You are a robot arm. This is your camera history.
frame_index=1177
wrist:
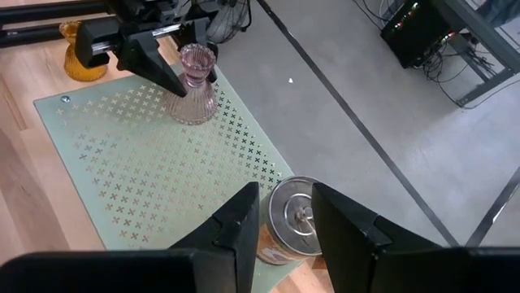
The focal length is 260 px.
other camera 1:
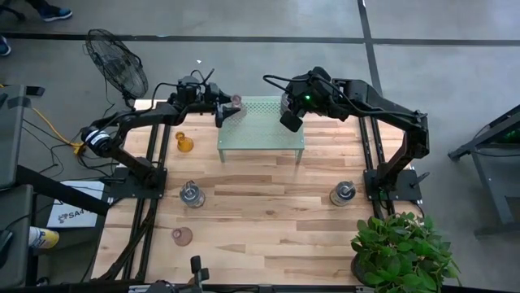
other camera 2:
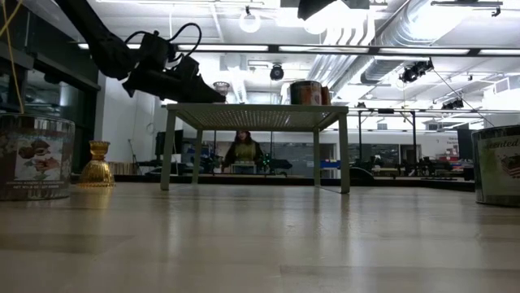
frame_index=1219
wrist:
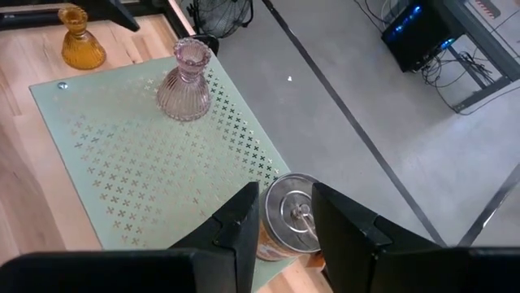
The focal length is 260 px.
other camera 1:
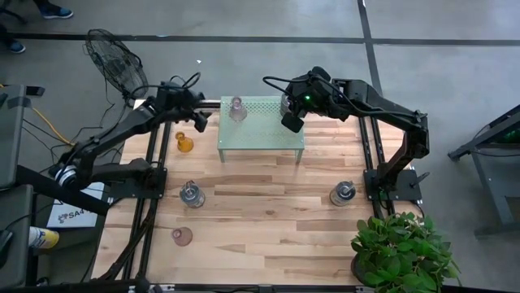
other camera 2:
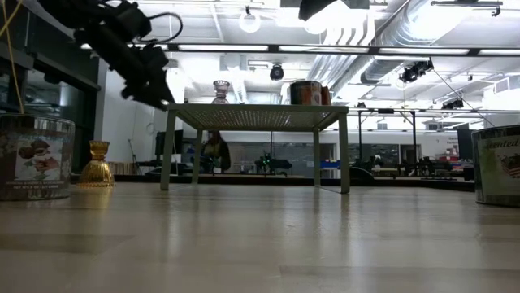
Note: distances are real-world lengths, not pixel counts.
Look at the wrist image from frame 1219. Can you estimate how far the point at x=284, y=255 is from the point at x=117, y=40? 21 inches.
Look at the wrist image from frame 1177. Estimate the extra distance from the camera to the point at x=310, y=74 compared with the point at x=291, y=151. 15 inches.
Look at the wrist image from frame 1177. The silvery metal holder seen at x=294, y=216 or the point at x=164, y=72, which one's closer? The silvery metal holder seen at x=294, y=216.
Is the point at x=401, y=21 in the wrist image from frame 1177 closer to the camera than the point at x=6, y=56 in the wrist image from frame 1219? No.
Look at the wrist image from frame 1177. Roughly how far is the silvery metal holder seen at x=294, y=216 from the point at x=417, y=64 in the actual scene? 108 inches.
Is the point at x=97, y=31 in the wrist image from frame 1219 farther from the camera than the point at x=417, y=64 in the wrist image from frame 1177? No.
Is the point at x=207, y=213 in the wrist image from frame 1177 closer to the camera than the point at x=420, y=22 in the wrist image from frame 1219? Yes.
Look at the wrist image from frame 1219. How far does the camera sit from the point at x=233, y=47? 72 inches.
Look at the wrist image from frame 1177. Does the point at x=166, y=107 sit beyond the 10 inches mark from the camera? Yes.
